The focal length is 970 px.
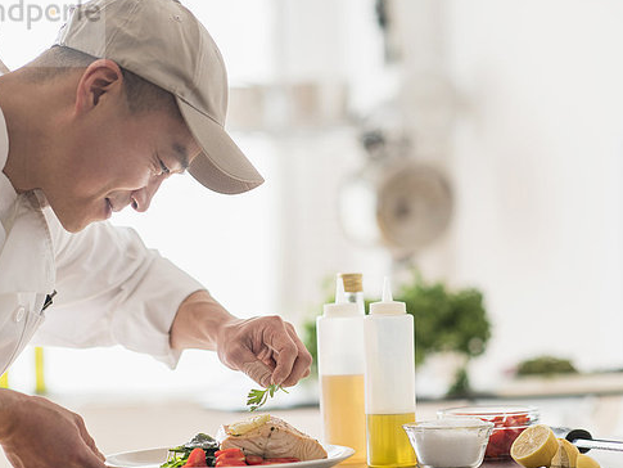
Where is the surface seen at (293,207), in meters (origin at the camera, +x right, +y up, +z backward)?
(-0.08, 0.12, -4.52)

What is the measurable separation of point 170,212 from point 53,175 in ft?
8.49

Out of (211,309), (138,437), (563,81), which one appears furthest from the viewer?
(563,81)

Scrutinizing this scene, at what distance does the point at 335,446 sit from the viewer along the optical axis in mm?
1238

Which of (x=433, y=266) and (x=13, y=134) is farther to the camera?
(x=433, y=266)

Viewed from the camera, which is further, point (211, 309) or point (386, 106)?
point (386, 106)

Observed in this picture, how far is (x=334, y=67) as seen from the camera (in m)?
4.69

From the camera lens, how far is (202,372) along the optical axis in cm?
405

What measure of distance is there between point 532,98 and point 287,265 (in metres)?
1.32

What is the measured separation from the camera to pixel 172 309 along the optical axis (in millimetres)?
1517

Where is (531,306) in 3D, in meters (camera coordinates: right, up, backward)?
(0.91, -0.30, -4.05)

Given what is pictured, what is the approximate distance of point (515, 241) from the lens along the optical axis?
13.6 feet

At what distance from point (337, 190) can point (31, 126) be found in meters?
3.30

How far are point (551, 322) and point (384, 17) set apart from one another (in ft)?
5.20

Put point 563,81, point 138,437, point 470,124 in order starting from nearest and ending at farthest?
point 138,437 → point 563,81 → point 470,124

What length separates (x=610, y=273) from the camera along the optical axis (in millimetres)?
3441

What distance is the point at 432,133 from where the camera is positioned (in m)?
4.52

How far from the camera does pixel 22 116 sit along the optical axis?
121 centimetres

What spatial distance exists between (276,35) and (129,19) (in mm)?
3471

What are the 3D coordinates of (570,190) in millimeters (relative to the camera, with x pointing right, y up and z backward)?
(992, 165, -3722)

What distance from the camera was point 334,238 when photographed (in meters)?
4.55

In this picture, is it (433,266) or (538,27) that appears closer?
(538,27)

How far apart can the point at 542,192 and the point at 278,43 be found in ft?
4.85
